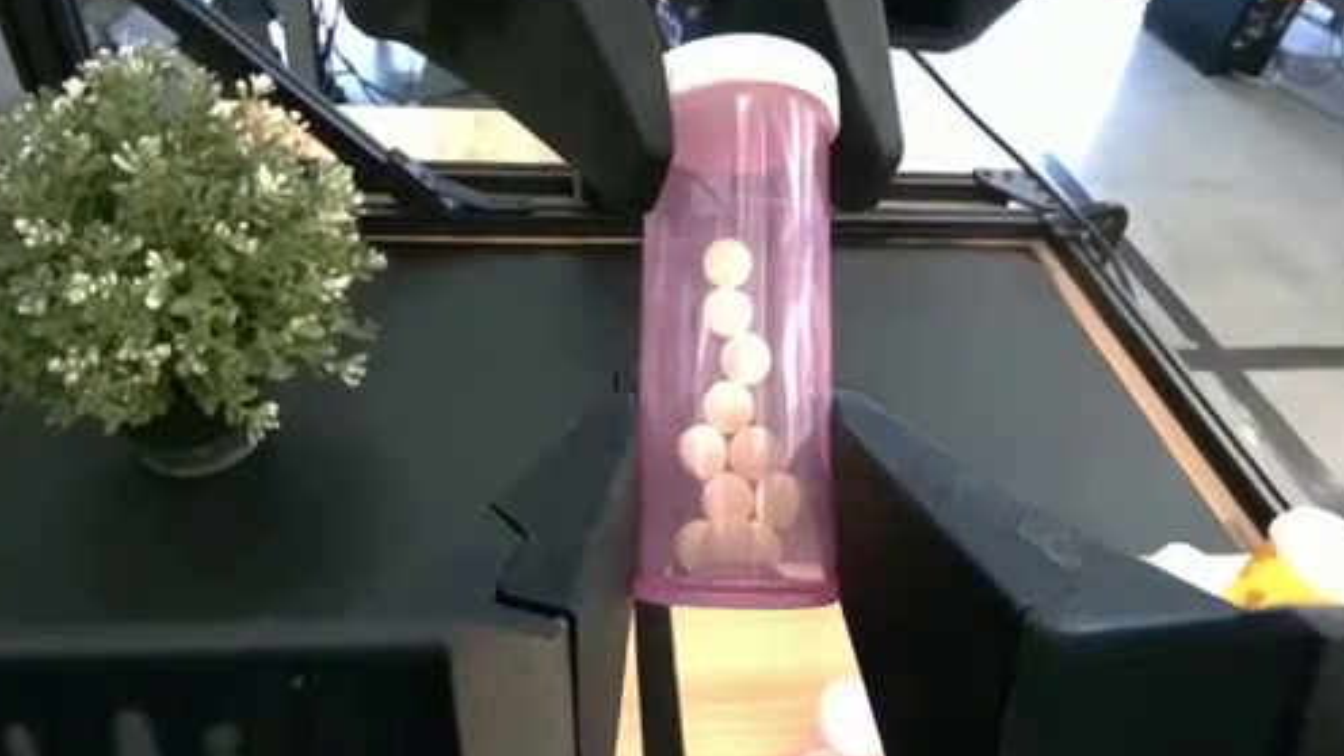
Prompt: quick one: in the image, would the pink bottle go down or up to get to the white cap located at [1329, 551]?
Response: down

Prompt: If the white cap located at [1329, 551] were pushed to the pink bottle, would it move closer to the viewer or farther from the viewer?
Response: closer

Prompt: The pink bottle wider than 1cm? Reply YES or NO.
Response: YES

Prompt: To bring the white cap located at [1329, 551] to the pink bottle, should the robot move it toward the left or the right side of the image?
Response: left

